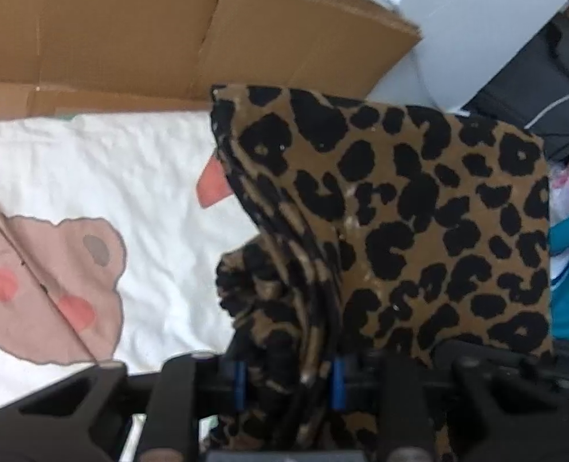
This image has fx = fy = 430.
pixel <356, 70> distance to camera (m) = 0.48
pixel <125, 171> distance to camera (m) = 0.43
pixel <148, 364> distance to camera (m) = 0.36
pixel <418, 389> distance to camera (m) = 0.08
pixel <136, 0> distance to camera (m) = 0.38
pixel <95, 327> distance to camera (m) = 0.35
